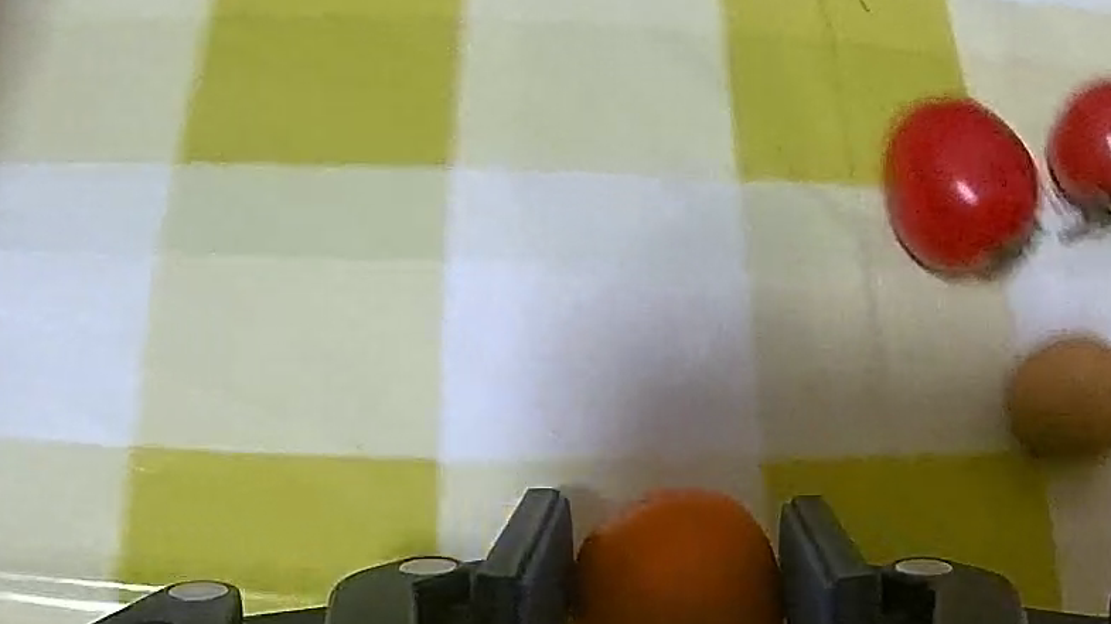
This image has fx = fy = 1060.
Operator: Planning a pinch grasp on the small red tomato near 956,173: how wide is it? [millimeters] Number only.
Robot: 30
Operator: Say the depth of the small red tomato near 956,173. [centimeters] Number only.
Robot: 19.3
